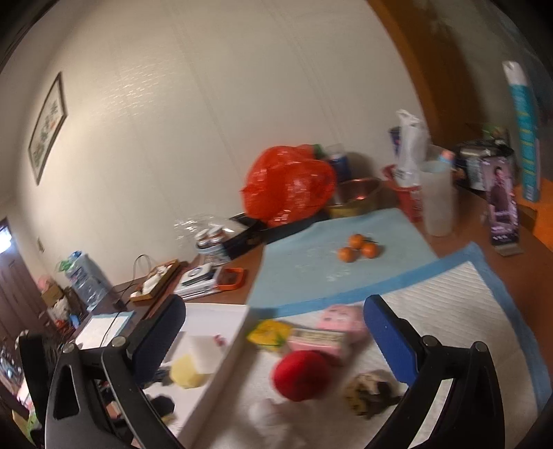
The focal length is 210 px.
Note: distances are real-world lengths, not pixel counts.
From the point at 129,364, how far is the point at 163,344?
0.078 feet

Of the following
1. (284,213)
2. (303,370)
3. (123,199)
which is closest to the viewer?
(303,370)

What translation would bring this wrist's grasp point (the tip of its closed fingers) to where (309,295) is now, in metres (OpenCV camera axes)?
(0.063, 0.080, 0.257)

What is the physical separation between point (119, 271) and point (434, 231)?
5.660ft

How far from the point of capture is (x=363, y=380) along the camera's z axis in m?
0.182

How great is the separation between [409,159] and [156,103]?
97.3cm

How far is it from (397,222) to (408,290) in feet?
0.756

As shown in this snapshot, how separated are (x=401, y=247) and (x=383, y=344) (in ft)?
1.191

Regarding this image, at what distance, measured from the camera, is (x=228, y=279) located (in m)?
0.542

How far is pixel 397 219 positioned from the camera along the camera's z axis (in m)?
0.470

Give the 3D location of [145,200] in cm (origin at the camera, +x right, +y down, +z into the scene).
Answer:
(-65.5, -16.5, 93.1)

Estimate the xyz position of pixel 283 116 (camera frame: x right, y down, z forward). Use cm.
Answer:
(3.1, -42.0, 68.5)

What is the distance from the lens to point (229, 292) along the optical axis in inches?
19.81

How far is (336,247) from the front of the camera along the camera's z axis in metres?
0.490

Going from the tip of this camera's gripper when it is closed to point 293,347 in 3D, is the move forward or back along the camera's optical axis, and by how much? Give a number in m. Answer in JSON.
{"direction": "forward", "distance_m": 0.121}

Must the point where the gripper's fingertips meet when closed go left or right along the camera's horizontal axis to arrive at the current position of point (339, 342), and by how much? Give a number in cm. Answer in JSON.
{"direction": "right", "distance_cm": 7.4}

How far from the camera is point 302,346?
239 mm

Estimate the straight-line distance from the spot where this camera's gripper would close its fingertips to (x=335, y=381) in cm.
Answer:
18.8

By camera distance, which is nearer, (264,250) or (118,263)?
(264,250)

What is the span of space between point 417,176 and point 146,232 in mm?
1212

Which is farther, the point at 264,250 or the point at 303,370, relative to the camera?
the point at 264,250

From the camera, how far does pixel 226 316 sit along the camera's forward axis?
401mm

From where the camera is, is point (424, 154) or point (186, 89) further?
point (186, 89)

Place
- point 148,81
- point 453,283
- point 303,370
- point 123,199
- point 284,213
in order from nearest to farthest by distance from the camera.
point 303,370
point 453,283
point 284,213
point 148,81
point 123,199

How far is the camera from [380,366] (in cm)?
20.3

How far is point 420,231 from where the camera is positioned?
1.277 ft

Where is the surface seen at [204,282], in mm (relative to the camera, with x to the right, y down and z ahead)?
(-178, 125, 512)
